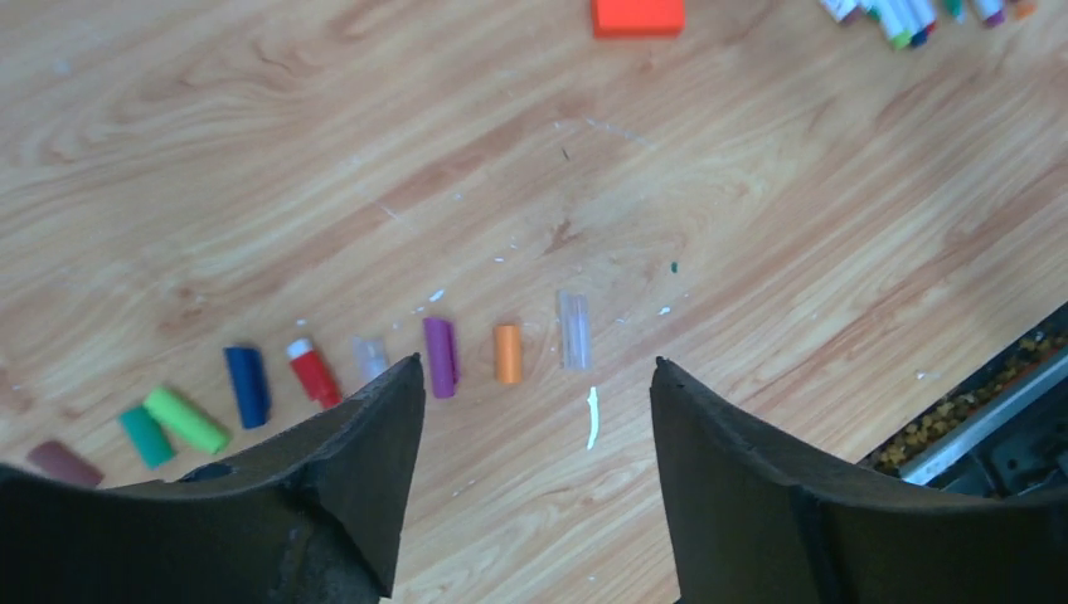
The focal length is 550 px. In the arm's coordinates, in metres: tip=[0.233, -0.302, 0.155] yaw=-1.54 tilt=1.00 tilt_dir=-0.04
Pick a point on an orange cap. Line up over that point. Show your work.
Orange cap: at (505, 332)
Spot straight below the gripper: (511, 367)
Gap right in the image ~ -0.003 m
Gap up in the image ~ 0.017 m
Image right, in the arm's axes = (cos(yaw), sin(yaw)) = (cos(-1.54), sin(-1.54)) = (0.031, -1.000)
Image up, in the arm's axes = (-sin(yaw), cos(yaw)) = (1.000, 0.031)
Move = gap right * image right + gap up * image up = -0.003 * (0.031, -1.000) + 0.017 * (1.000, 0.031) = (0.017, 0.004) m
Target = tip + move = (0.233, -0.302) + (0.017, 0.004) = (0.250, -0.298) m
Distance to move = sqrt(0.017**2 + 0.004**2) = 0.017 m
Lined up before moving (within 0.02 m)? 0.017 < 0.02, so yes
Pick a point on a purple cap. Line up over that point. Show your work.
Purple cap: at (442, 355)
Spot straight below the gripper: (511, 367)
Gap right in the image ~ -0.035 m
Gap up in the image ~ 0.005 m
Image right, in the arm's axes = (cos(yaw), sin(yaw)) = (cos(-1.54), sin(-1.54)) = (0.031, -1.000)
Image up, in the arm's axes = (-sin(yaw), cos(yaw)) = (1.000, 0.031)
Move = gap right * image right + gap up * image up = -0.035 * (0.031, -1.000) + 0.005 * (1.000, 0.031) = (0.004, 0.035) m
Target = tip + move = (0.233, -0.302) + (0.004, 0.035) = (0.237, -0.267) m
Distance to move = sqrt(0.004**2 + 0.035**2) = 0.035 m
Lined up before moving (within 0.02 m)? 0.035 >= 0.02, so no
